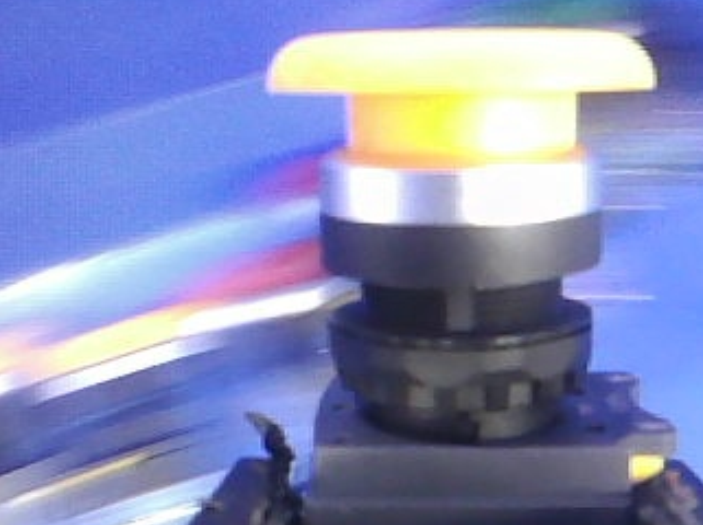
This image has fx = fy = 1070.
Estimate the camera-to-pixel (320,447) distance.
10.2 centimeters
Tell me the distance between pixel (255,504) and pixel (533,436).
2.7 centimeters
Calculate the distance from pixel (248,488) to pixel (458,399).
2.2 centimeters
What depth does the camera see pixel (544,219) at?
9.7 centimeters
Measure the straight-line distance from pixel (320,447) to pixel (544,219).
3.0 centimeters
